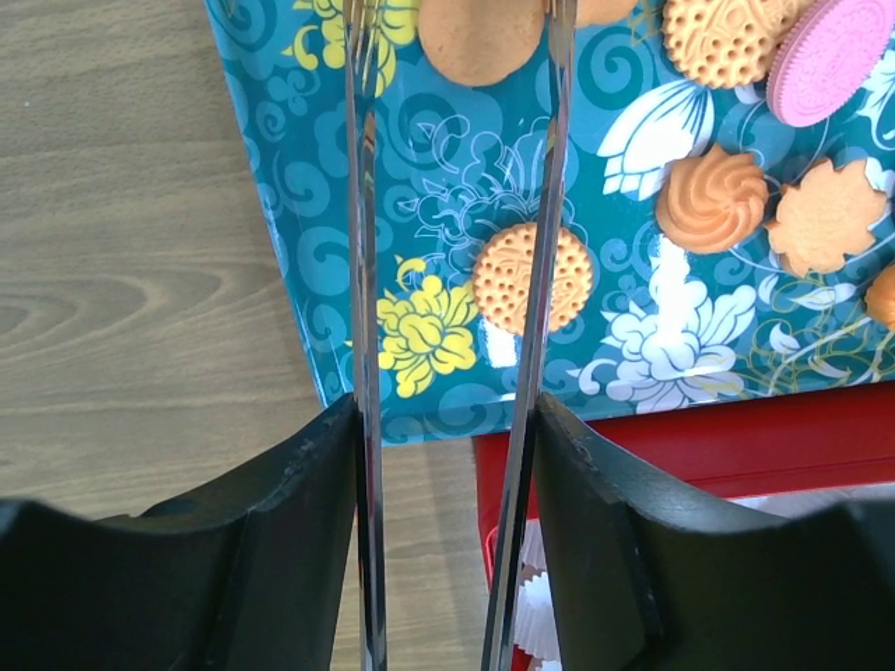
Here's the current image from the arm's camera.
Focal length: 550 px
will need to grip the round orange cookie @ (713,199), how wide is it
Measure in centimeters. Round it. About 4 cm across.
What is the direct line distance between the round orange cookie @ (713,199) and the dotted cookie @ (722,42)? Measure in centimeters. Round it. Best guess: 5 cm.
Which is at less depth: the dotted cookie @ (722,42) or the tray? The dotted cookie is the nearer one.
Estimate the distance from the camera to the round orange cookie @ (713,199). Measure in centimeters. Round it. 20 cm or so.
